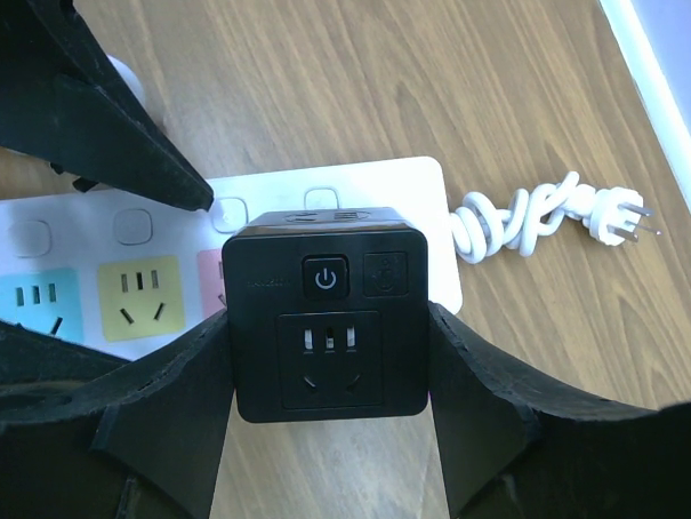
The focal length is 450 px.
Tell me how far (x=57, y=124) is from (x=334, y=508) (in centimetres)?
20.7

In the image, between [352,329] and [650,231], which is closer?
[352,329]

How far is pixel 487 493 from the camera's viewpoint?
0.268 ft

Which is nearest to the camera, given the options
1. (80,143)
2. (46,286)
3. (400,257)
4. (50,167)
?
(400,257)

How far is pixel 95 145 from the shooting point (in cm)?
15.2

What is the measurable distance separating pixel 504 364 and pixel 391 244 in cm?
4.5

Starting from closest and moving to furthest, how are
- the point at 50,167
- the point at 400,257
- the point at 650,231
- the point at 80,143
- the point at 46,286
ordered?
1. the point at 400,257
2. the point at 80,143
3. the point at 46,286
4. the point at 50,167
5. the point at 650,231

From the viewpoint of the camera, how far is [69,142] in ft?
0.50

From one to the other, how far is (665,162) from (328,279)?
255 millimetres

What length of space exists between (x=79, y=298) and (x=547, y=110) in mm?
263

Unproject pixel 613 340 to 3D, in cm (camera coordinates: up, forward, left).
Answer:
(-4.6, 25.6, -15.4)

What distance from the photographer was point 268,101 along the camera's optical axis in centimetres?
23.8

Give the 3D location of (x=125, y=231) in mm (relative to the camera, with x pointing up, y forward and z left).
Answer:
(12, 193, 95)

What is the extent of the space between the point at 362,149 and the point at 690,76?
0.20 meters

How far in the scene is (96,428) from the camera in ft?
0.22

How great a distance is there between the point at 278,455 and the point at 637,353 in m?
0.21

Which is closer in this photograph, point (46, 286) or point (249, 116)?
point (46, 286)

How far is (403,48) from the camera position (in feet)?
0.83

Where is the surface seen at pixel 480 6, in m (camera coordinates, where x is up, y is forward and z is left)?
(0.148, 0.261, -0.079)

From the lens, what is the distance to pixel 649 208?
246 mm

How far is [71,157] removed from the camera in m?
0.16

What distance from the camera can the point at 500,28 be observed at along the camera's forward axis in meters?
0.26

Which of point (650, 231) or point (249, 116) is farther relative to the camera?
point (650, 231)
